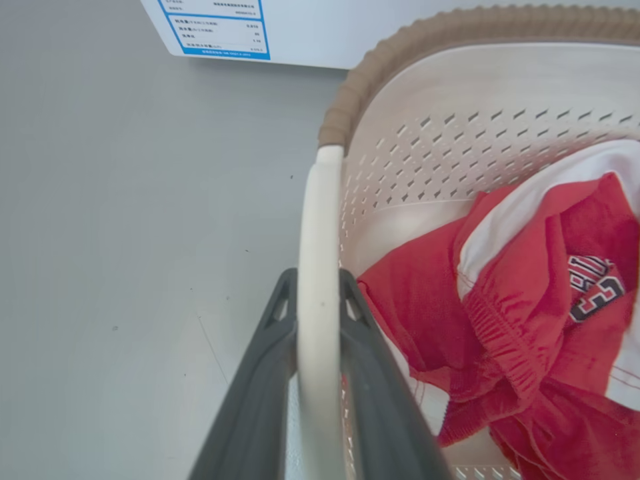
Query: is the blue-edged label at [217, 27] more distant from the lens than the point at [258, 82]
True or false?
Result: False.
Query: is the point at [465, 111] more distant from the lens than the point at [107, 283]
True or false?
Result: False.
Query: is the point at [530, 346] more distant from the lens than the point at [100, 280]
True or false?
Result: False.
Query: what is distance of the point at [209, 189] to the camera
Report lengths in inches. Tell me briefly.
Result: Close to 11 in.
